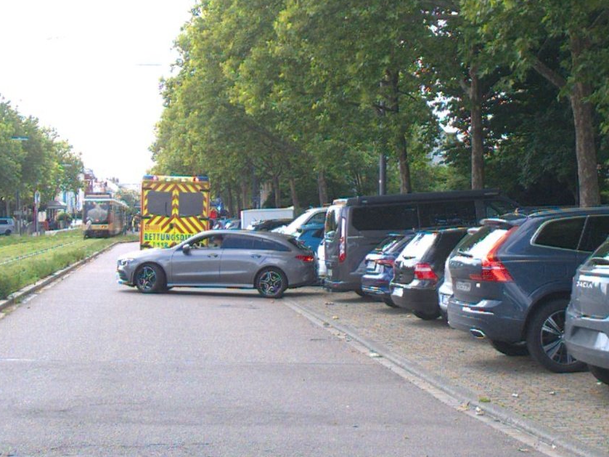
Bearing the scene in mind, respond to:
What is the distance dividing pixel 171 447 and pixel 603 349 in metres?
3.93

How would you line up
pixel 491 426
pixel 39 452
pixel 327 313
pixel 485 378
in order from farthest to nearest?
pixel 327 313 > pixel 485 378 > pixel 491 426 > pixel 39 452

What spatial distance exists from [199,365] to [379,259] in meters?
8.48

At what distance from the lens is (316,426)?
9249 millimetres

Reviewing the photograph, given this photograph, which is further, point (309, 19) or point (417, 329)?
point (309, 19)

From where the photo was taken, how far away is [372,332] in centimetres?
1715

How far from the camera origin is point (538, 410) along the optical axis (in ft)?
32.9

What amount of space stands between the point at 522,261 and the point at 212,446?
5.07 m

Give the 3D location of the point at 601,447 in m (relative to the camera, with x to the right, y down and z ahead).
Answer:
(2.08, 1.47, 8.27)

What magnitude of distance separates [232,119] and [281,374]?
53064 millimetres

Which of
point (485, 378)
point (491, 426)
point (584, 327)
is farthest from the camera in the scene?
point (485, 378)

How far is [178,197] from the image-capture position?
3681 centimetres

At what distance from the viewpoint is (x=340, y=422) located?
31.4ft

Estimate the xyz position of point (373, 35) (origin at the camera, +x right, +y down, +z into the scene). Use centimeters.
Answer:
(146, -390, 2490)

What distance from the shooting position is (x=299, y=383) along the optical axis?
11.8 metres

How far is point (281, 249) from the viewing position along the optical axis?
85.7 ft

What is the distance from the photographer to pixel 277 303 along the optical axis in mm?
24048

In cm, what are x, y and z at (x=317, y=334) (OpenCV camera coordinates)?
(19, 149, 1733)

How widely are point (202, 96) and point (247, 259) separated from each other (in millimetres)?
39684

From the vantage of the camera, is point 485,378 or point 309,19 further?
point 309,19

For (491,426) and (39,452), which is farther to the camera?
(491,426)

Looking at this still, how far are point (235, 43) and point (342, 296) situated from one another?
744 cm

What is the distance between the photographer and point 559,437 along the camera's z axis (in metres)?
8.74
